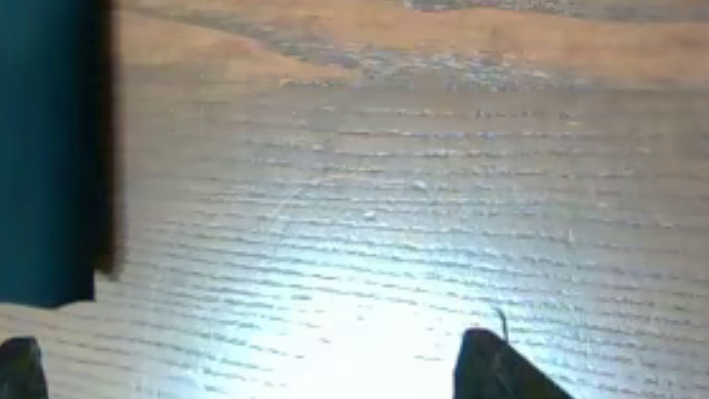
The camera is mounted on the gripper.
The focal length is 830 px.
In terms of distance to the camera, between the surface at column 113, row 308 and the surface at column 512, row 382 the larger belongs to the surface at column 113, row 308.
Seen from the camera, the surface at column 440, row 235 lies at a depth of 23cm.
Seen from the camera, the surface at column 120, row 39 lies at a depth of 25cm.
